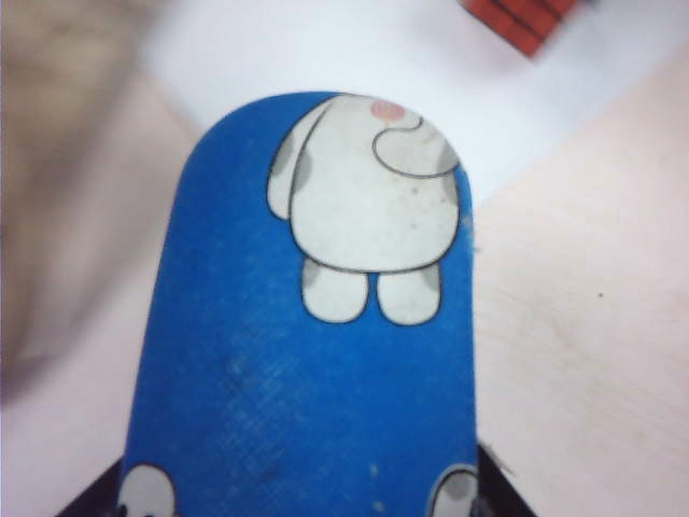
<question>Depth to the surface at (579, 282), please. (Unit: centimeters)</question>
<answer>26.3</answer>
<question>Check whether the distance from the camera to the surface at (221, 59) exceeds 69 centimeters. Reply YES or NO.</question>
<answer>NO.</answer>
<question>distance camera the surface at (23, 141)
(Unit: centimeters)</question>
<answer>23.4</answer>
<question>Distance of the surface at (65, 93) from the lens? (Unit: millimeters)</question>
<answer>244</answer>
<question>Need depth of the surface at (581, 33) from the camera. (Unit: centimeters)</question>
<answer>30.4</answer>
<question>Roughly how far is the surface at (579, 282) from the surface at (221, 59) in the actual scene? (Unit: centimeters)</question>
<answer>23.2</answer>
